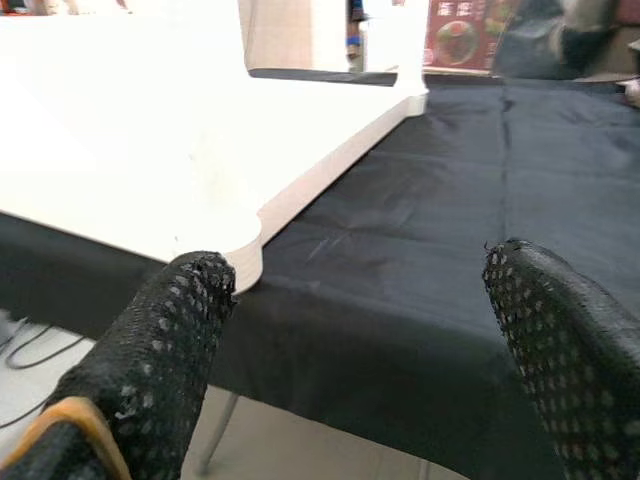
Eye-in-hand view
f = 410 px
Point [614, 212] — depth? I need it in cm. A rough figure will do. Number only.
32
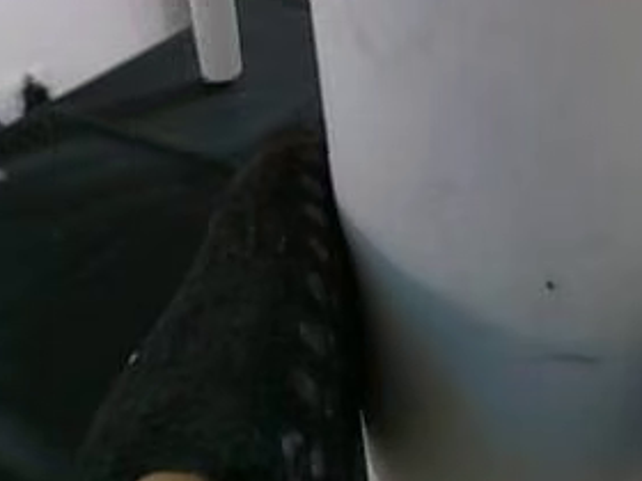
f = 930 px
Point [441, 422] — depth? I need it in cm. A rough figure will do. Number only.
8
